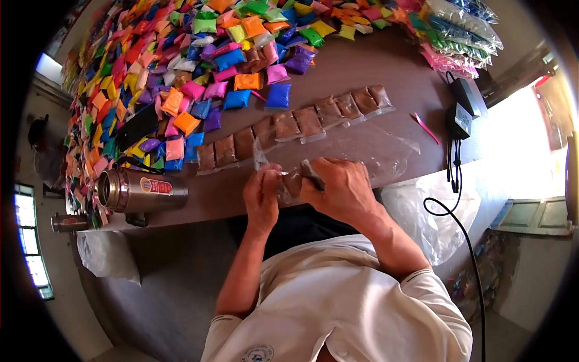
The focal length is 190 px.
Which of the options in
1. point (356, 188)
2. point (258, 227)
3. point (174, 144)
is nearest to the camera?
point (356, 188)

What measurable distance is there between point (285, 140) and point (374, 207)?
0.216 m

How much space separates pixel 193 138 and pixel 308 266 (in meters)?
0.383

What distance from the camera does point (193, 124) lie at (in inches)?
14.76

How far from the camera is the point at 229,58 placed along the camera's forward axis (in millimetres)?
342

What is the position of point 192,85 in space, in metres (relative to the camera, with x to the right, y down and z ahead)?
(-0.262, -0.229, 0.360)

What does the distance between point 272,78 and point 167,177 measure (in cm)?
34.4

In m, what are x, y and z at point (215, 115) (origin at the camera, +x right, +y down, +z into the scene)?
(-0.192, -0.145, 0.380)

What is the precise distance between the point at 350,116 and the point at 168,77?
0.499 meters

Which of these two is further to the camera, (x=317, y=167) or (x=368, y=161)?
(x=368, y=161)

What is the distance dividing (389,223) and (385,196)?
0.336 m

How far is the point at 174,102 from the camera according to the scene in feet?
1.152

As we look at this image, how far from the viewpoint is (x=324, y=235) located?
0.428 metres

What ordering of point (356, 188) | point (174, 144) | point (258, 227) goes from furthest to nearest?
point (174, 144)
point (258, 227)
point (356, 188)

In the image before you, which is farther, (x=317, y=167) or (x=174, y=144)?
(x=174, y=144)

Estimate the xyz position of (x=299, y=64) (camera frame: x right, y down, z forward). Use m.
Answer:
(0.001, -0.269, 0.379)

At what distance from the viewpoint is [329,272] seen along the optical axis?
0.314 metres

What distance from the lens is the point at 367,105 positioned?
373mm

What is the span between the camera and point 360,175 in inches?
10.07

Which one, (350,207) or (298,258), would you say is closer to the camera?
(350,207)

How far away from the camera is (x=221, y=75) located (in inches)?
14.72

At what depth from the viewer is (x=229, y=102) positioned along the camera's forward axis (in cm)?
37.9

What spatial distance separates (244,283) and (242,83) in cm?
44.5
